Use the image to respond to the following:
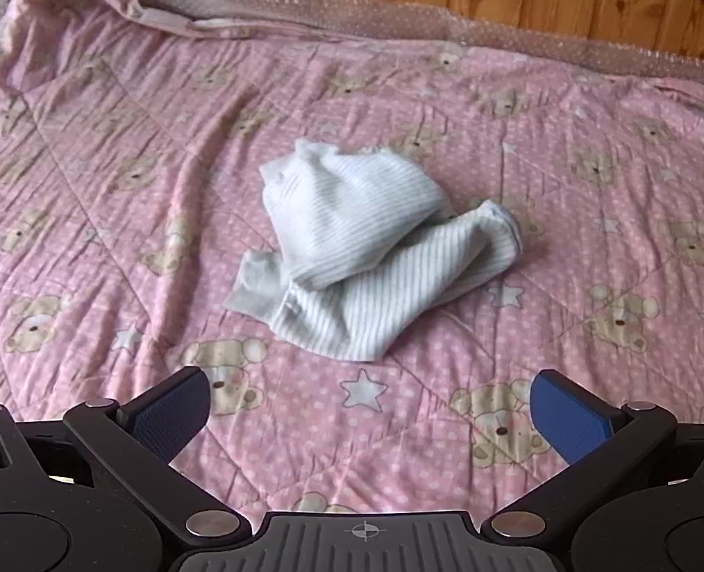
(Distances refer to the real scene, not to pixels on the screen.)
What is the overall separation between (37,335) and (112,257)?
9.1 centimetres

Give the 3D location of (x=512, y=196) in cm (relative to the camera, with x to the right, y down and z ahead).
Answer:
(13.7, -7.6, 42.6)

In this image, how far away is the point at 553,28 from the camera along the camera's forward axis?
0.549 metres

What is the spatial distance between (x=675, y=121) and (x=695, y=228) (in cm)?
19.0

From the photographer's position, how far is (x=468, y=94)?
0.535 m

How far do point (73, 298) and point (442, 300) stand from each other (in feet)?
0.900

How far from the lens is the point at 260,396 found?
1.016ft

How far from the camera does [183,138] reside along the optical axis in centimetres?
49.3

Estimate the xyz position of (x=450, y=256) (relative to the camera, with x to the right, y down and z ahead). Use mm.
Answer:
(64, -19, 334)

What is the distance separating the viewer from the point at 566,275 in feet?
1.205

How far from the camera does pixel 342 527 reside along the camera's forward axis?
6.0cm

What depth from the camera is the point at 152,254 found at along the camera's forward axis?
390 mm

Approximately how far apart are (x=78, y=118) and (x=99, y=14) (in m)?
0.166

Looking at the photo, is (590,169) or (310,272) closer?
(310,272)

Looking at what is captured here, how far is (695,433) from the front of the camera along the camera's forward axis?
0.258ft

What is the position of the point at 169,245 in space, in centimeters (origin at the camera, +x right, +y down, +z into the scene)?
(-14.1, -3.0, 38.5)

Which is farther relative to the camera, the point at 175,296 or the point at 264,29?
the point at 264,29

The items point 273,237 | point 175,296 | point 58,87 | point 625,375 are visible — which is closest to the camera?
point 625,375

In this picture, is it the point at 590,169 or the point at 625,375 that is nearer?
the point at 625,375

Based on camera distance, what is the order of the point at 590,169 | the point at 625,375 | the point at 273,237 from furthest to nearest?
the point at 590,169 → the point at 273,237 → the point at 625,375

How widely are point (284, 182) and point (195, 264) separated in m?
0.096

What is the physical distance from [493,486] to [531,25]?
1.765ft

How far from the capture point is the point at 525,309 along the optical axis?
13.63 inches
